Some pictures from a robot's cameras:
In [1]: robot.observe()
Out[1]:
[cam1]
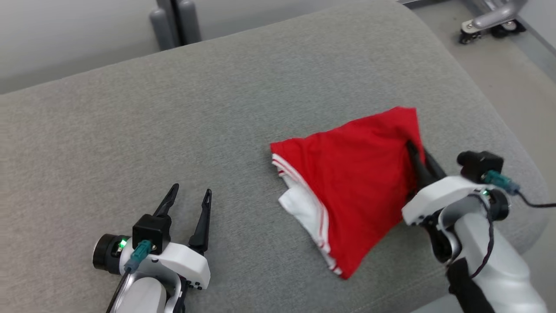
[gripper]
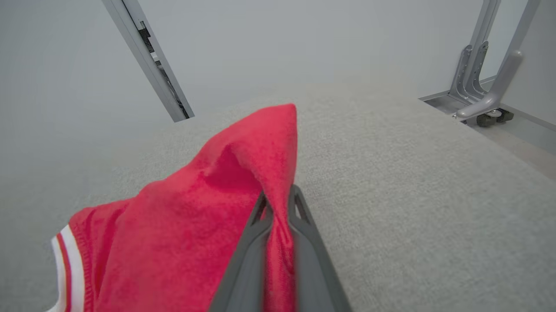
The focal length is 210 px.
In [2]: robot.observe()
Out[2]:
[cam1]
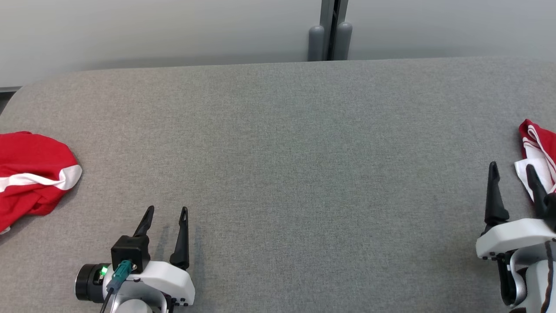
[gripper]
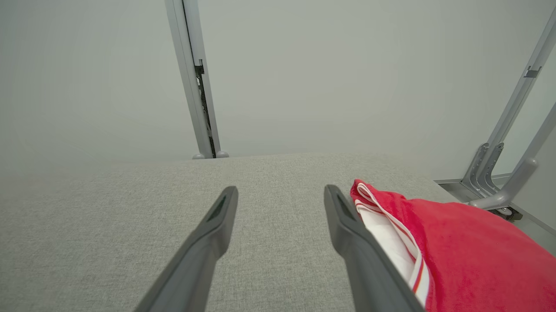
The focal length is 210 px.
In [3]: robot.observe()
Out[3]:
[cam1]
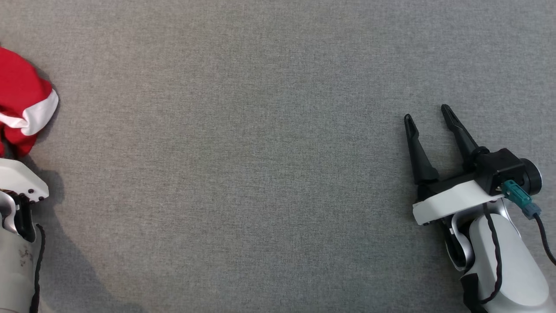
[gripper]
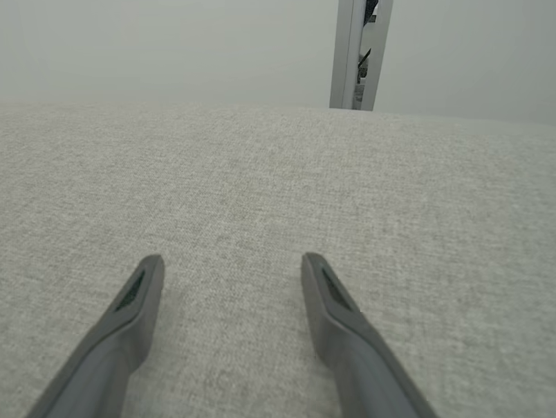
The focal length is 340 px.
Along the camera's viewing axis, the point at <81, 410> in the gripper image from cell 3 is 2.1in out.
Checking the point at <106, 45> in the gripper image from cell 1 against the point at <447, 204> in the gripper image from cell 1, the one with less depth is the point at <447, 204> in the gripper image from cell 1.
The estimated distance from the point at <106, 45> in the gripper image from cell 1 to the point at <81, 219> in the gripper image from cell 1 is 20.7in.
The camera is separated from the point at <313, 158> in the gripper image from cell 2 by 15.4in.
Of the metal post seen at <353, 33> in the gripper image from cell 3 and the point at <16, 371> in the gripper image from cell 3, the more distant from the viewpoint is the metal post seen at <353, 33> in the gripper image from cell 3.
